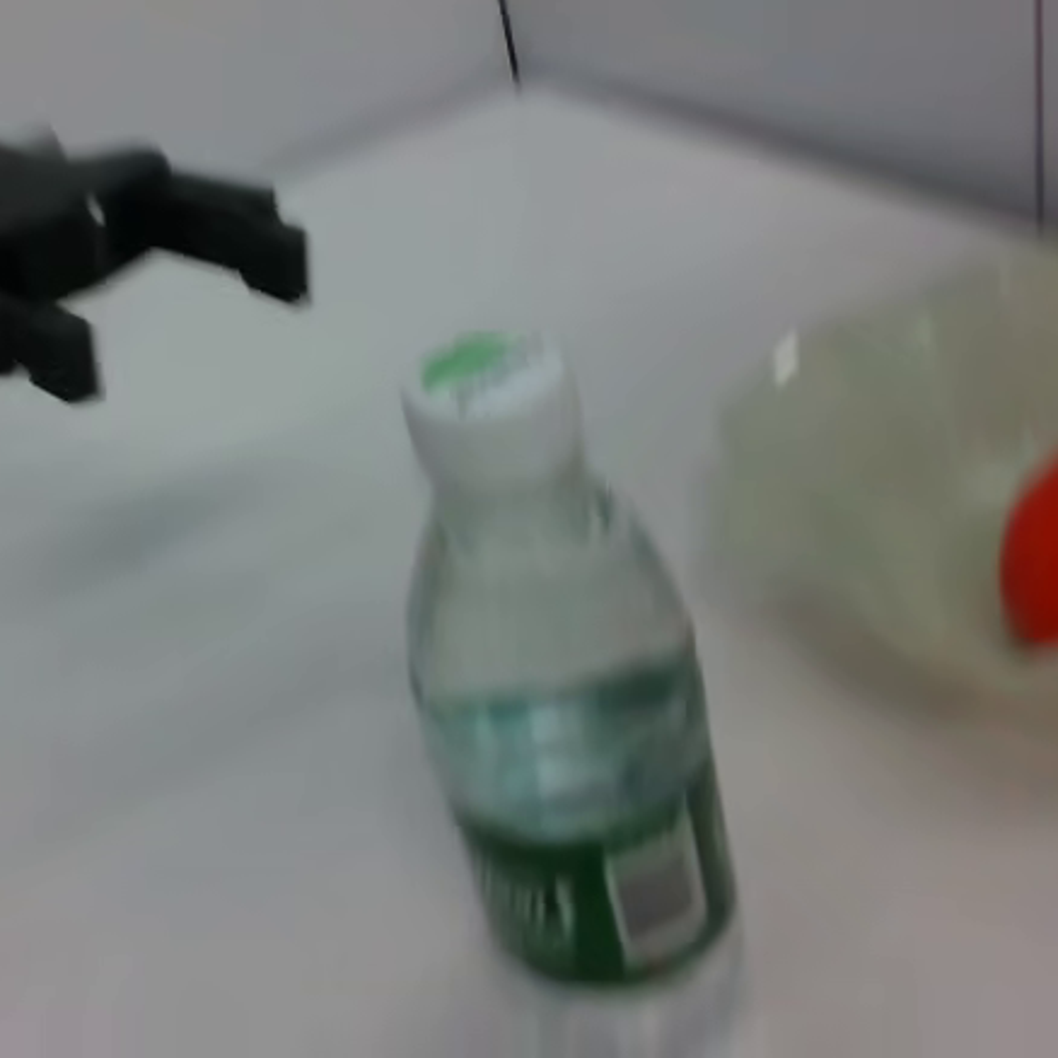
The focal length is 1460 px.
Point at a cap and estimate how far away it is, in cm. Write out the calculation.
Location: (496, 423)
Opposite edges: (410, 425), (579, 397)
Span in pixels = √((579 - 410)² + (425 - 397)²) = 171 px
Actual span ≈ 3.1 cm
Depth = focal length × actual span / span in pixels = 1460 × 3.1 / 171 = 26.5 cm
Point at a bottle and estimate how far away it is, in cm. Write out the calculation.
Location: (554, 648)
Opposite edges: (423, 725), (698, 670)
Span in pixels = √((698 - 423)² + (725 - 670)²) = 280 px
Actual span ≈ 5.8 cm
Depth = focal length × actual span / span in pixels = 1460 × 5.8 / 280 = 30.2 cm
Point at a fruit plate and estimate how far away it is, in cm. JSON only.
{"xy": [892, 428], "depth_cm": 48.5}
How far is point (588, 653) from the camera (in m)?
0.289
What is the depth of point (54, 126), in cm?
85.4
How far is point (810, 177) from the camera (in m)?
0.725
